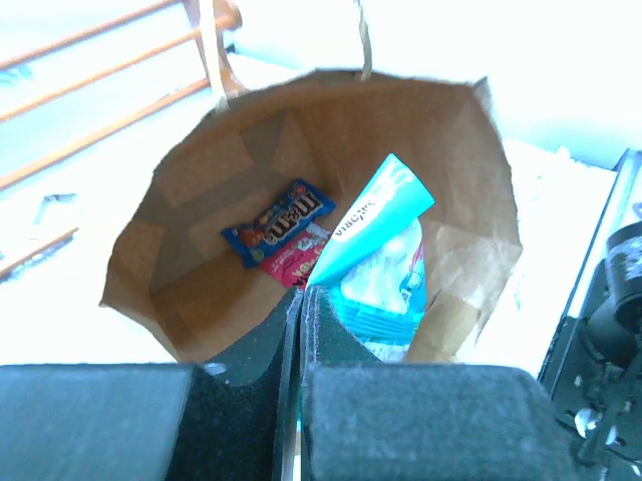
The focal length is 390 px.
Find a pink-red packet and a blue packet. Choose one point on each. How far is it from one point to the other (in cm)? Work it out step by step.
Pink-red packet: at (291, 266), depth ≈ 43.1 cm
Blue packet: at (255, 239), depth ≈ 45.3 cm
Difference in the image plane ≈ 5.2 cm
Depth difference = 45.3 - 43.1 = 2.2 cm
Distance = √(difference in the image plane² + depth difference²) = √(5.2² + 2.2²) = 5.6 cm
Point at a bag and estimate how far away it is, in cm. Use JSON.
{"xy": [251, 150], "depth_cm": 41.6}
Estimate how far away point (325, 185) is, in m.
0.474
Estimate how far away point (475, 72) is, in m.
0.576
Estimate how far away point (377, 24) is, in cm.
61.5
